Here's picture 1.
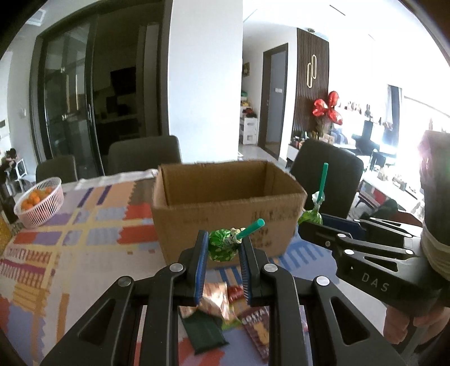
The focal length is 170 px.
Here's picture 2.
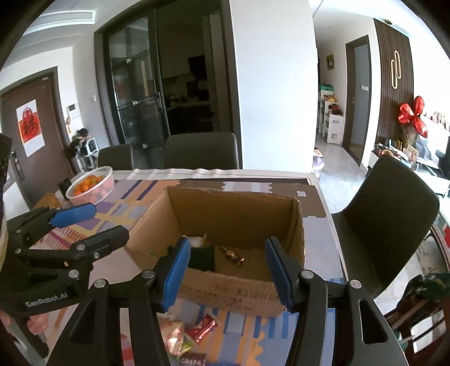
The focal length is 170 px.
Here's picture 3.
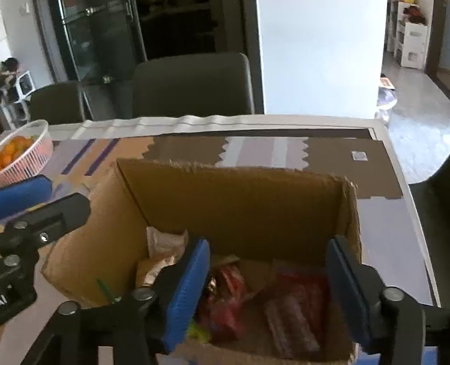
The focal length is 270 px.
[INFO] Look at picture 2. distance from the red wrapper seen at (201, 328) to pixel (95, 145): 2379mm
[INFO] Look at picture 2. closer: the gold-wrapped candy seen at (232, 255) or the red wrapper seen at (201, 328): the red wrapper
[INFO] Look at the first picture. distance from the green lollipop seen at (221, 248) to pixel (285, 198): 154mm
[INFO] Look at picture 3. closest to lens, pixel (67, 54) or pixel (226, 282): pixel (226, 282)
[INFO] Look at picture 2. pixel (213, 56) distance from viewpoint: 1151mm
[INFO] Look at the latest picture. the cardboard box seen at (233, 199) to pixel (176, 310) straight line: 179mm
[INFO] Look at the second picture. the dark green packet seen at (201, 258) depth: 300mm
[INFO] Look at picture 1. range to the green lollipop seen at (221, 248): 114mm
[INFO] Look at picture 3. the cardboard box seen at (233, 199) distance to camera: 255mm
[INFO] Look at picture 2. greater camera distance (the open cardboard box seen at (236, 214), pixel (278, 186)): pixel (278, 186)
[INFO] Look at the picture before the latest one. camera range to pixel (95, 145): 1699mm
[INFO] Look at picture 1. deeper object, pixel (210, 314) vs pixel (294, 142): pixel (294, 142)
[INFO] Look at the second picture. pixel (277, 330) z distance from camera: 211mm
